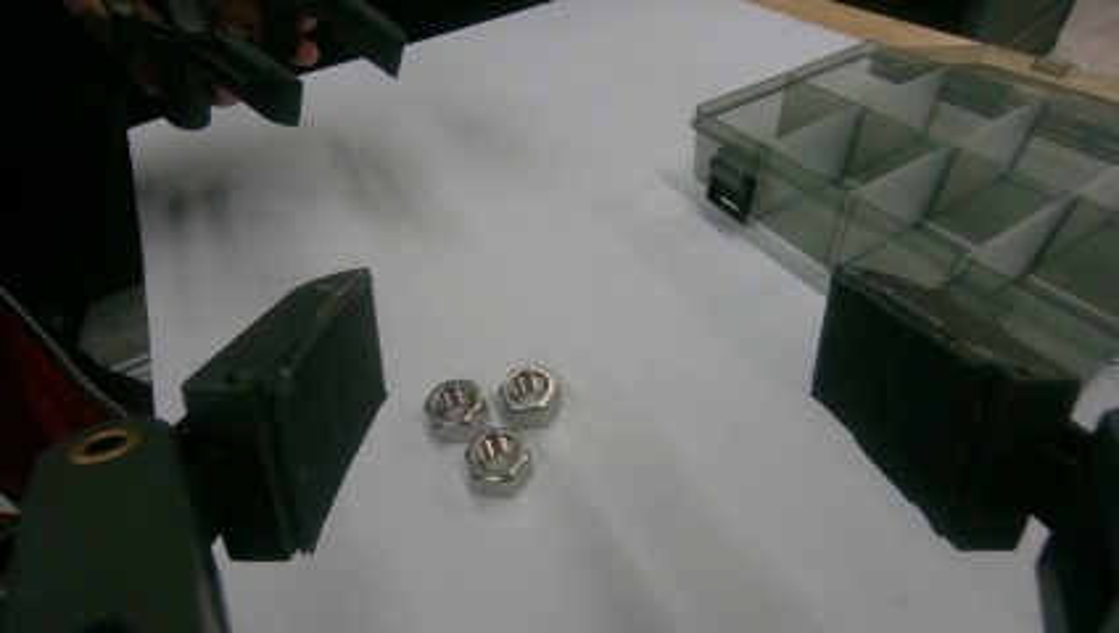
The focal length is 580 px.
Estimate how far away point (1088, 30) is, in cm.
176.7
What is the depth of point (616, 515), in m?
0.19
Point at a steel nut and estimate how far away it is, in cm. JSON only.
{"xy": [529, 389], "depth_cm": 22.3}
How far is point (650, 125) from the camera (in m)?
0.37
